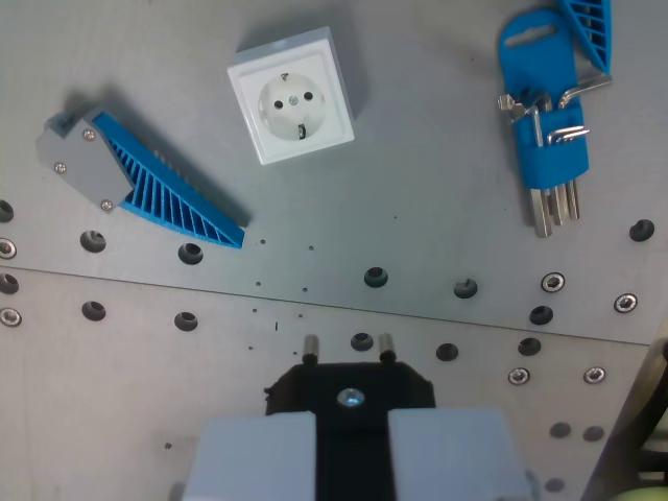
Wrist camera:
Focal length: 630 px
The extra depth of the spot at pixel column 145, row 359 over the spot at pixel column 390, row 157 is 76 mm.
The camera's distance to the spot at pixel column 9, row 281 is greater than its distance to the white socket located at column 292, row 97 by 98 mm.
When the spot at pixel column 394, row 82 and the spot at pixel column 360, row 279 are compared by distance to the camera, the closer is the spot at pixel column 394, row 82.
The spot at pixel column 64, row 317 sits 491 mm from the camera.
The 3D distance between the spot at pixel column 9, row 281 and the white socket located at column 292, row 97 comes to 265 mm.
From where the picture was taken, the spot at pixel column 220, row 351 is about 507 mm away.
